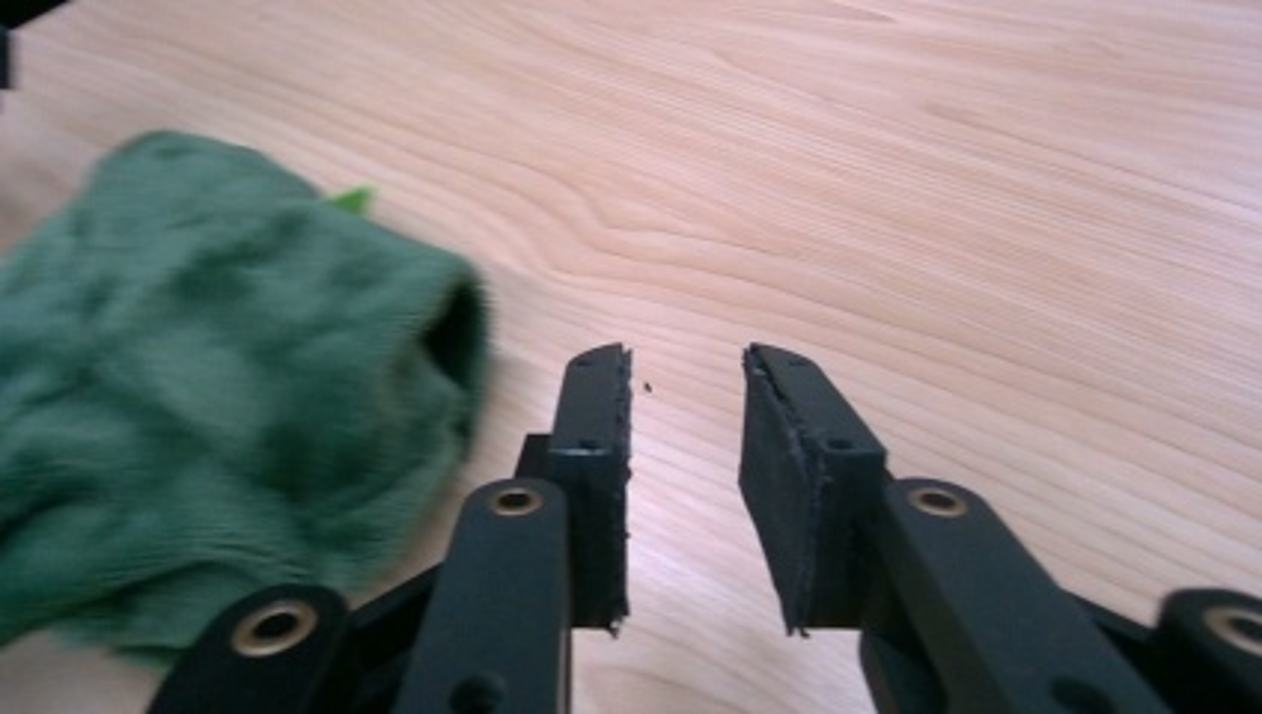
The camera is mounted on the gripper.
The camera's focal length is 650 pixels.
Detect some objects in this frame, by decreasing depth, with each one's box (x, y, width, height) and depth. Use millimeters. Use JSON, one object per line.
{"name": "bright green object", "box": [327, 187, 48, 30], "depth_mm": 250}
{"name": "green cloth", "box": [0, 134, 488, 526], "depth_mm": 153}

